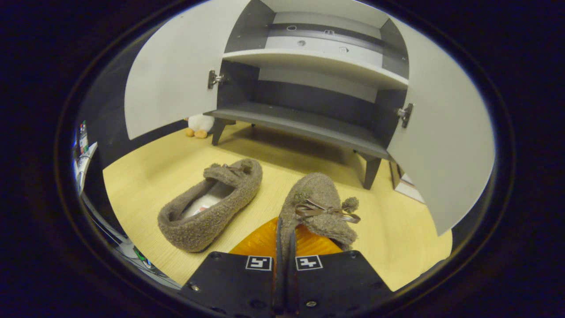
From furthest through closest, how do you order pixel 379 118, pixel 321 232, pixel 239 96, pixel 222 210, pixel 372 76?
pixel 239 96 → pixel 379 118 → pixel 372 76 → pixel 222 210 → pixel 321 232

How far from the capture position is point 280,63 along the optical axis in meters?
0.34

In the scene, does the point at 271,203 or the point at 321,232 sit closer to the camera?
the point at 321,232

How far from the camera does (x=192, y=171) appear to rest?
30.1cm

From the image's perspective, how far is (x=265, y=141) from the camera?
0.50m

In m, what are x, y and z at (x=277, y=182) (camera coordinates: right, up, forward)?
(-0.015, -0.052, 0.317)

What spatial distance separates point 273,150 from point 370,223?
36.3cm

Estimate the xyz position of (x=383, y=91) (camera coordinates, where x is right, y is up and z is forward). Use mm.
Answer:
(338, 272, 327)

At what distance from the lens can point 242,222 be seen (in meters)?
0.21

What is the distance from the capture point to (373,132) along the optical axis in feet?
1.35

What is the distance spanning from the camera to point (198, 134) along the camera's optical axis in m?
0.46

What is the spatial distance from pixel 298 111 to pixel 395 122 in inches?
12.72

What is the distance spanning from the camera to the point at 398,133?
221 mm

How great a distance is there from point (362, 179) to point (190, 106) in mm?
517

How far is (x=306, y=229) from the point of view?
11.3 cm

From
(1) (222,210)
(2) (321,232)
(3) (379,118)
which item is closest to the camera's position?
(2) (321,232)

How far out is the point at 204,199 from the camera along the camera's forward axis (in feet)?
0.65

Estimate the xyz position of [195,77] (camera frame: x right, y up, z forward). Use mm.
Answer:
(-209, 225, 222)

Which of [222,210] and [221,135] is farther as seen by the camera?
[221,135]

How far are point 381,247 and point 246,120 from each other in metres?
0.44

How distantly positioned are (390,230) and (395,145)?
0.715 feet

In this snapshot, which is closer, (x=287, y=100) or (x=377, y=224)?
(x=377, y=224)

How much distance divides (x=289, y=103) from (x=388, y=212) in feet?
1.83
